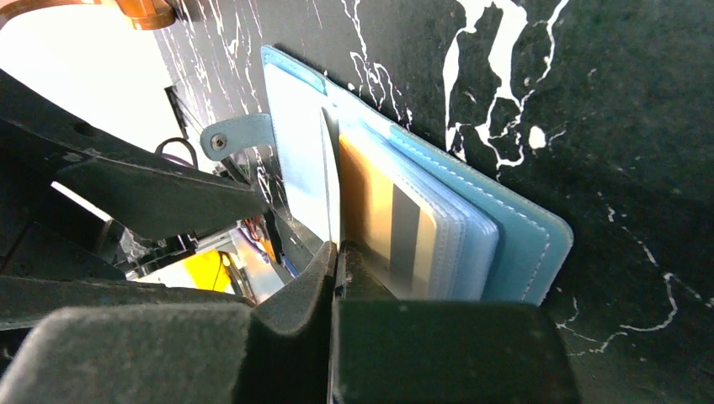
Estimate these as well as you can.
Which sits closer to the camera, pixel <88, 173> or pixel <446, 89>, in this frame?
pixel <446, 89>
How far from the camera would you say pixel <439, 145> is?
10.3 cm
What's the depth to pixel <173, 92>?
59.3 cm
